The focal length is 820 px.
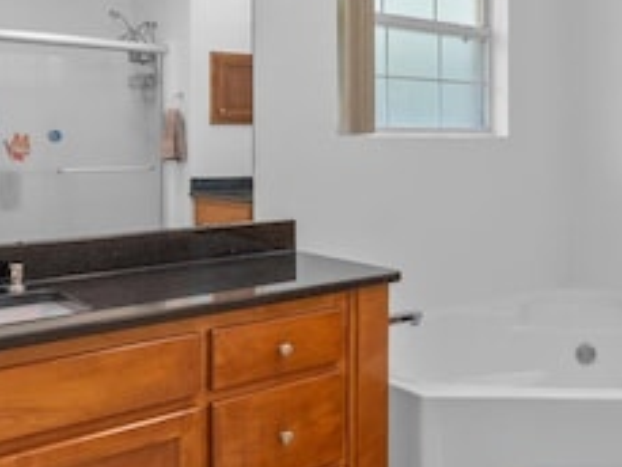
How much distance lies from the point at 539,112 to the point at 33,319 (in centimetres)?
229

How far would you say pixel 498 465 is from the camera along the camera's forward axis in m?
2.21

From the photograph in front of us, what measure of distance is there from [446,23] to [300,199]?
3.54 ft

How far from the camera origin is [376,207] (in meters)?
3.01

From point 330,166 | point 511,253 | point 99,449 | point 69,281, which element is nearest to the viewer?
point 99,449

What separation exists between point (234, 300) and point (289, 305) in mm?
157

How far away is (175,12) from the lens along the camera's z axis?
8.15ft

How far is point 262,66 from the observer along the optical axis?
105 inches

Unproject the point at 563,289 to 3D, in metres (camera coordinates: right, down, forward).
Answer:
(1.12, 0.25, 3.54)

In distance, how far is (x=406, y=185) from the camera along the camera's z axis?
3.08 metres

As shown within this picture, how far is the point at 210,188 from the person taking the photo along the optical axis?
8.49 feet

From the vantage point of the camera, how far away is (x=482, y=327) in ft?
10.5

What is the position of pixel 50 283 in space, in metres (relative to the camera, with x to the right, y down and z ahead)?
(-0.65, 0.12, 2.32)

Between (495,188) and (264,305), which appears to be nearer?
(264,305)

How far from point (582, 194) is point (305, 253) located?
147 cm

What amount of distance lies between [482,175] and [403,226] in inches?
18.0

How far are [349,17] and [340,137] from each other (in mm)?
428

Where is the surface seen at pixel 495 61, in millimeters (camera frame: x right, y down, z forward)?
(796, -743, 3393)

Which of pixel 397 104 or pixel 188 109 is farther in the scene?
pixel 397 104

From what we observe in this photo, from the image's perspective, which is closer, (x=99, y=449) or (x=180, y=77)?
(x=99, y=449)

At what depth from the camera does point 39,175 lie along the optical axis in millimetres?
2355

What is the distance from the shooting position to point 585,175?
3504mm

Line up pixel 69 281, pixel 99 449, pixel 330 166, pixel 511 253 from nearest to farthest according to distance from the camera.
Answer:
pixel 99 449 < pixel 69 281 < pixel 330 166 < pixel 511 253
